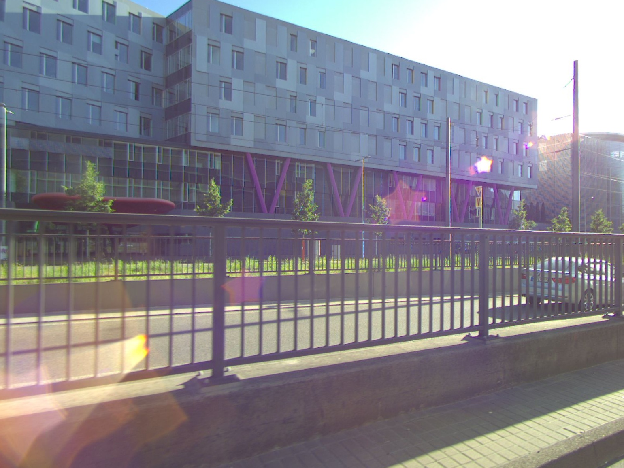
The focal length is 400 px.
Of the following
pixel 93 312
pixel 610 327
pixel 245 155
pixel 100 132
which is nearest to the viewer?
pixel 610 327

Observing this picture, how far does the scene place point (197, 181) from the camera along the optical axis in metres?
47.8

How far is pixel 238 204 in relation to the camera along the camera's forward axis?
4831cm

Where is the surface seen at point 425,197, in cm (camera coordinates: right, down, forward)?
(1788, -553, 6131)

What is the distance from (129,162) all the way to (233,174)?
35.4ft

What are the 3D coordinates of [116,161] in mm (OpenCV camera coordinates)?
(-19857, -7129, 42742)

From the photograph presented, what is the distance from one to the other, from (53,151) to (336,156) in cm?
3081

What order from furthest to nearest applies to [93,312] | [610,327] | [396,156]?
[396,156], [93,312], [610,327]

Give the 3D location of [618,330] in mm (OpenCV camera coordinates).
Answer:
(3648, 1109, 4462)

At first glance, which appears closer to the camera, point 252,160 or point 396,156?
point 252,160

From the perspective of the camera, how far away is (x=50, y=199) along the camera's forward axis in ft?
120

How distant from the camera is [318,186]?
52.9 meters

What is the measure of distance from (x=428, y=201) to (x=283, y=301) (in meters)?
55.5

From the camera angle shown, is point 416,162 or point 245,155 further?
point 416,162

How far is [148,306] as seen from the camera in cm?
940

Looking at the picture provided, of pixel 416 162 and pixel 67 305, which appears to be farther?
pixel 416 162

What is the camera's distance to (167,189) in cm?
4992

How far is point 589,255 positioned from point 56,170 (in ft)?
156

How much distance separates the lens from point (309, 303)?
1030 centimetres

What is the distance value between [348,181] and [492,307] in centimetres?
5202

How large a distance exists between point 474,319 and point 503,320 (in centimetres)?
67

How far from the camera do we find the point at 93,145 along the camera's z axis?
41.9m

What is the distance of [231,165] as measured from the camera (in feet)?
157
